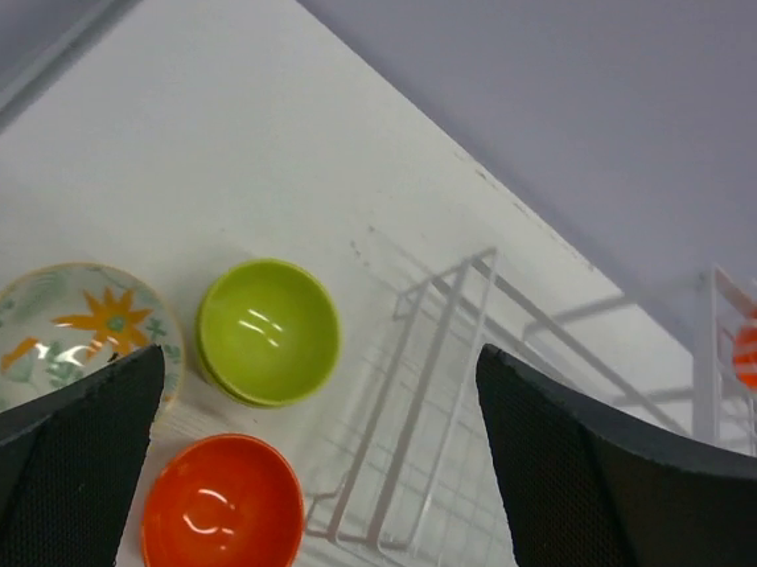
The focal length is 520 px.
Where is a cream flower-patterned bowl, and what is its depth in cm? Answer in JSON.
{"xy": [65, 320], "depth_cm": 34.8}
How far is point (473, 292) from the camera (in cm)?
60.4
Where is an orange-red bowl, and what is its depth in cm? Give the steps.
Position in the image: (221, 529)
Opposite edges: (143, 519), (303, 519)
Apparent size = 303 − 143 = 160 px
True size ≈ 10.7 cm
Distance from the camera = focal length × true size ÷ apparent size = 520 × 10.7 ÷ 160 = 34.8 cm
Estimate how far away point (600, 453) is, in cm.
7.8
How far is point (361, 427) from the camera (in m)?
0.47
